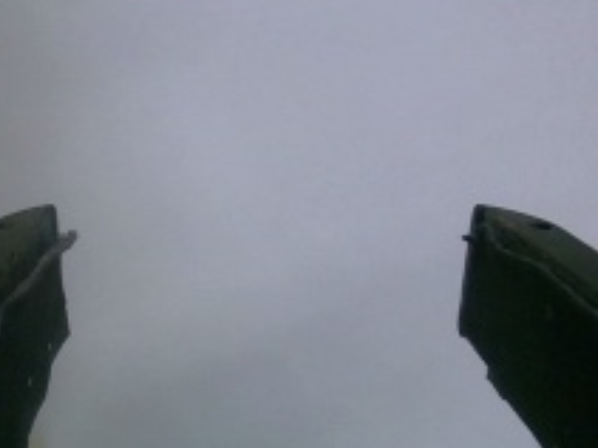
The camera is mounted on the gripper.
Pixel column 63, row 228 lies at roughly 29 cm from the camera.
Pixel column 264, row 409 sits 32 cm from the camera.
Ranking pixel column 435, row 333 and pixel column 41, row 429 by depth, the farther comes out as pixel column 435, row 333.
Along the optical axis, pixel column 452, row 60 is offset behind pixel column 77, row 333 by 9 cm.
The camera depth at pixel column 454, row 316 is 37 cm.
